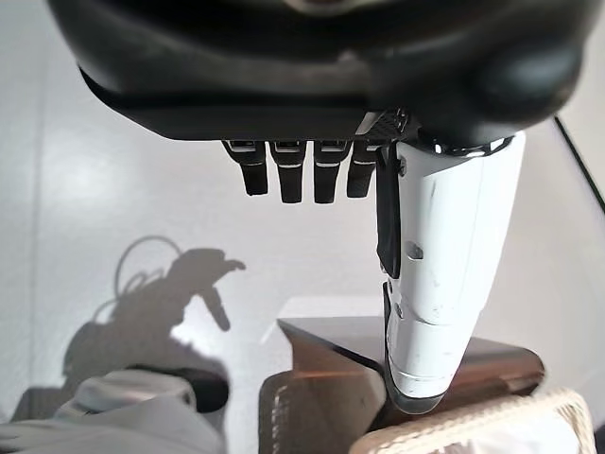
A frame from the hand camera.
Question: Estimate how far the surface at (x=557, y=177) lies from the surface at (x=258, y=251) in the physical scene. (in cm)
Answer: 129.8 centimetres

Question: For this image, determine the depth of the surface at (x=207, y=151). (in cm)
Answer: 68.6 centimetres

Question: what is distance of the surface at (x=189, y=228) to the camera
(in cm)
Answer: 61.5 centimetres

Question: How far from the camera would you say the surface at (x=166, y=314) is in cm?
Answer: 55.0 centimetres

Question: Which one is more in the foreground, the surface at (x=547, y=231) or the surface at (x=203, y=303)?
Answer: The surface at (x=203, y=303)

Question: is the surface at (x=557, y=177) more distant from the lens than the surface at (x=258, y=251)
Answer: Yes

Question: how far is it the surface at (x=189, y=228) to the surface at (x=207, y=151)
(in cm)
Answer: 18.5 centimetres

